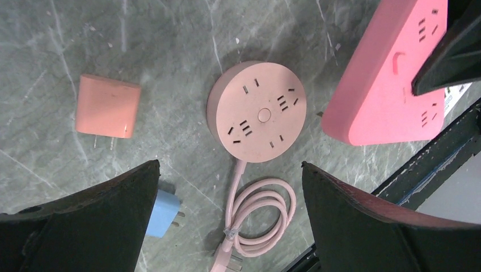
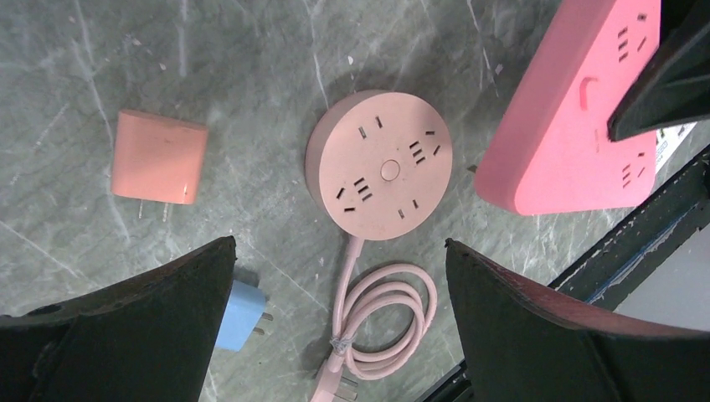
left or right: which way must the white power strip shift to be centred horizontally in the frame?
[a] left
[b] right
a

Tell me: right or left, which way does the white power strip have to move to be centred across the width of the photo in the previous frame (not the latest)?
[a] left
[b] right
a

